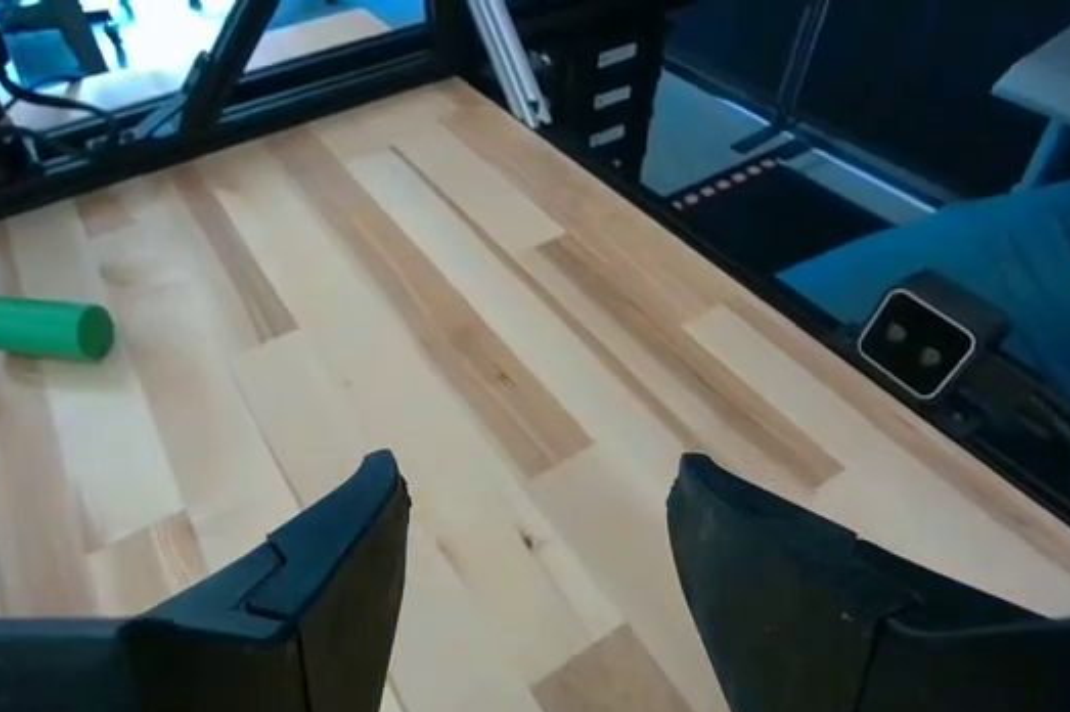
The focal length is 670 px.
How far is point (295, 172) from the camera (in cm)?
47.6
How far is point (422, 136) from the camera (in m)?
0.50
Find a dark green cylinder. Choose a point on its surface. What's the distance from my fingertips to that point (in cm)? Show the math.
Where the fingertips would meet: pixel (536, 491), depth ≈ 11.0 cm
Dark green cylinder: pixel (39, 328), depth ≈ 34.3 cm
Ahead = object depth − fingertip depth = 34.3 − 11.0 = 23.3 cm
Right of the fingertips ≈ -23.7 cm
Down from the fingertips ≈ -4.3 cm
Total distance = √(ahead² + right² + down²) = √(23.3² + (-23.7)² + (-4.3)²) = 33.5 cm
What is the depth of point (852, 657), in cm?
6.2
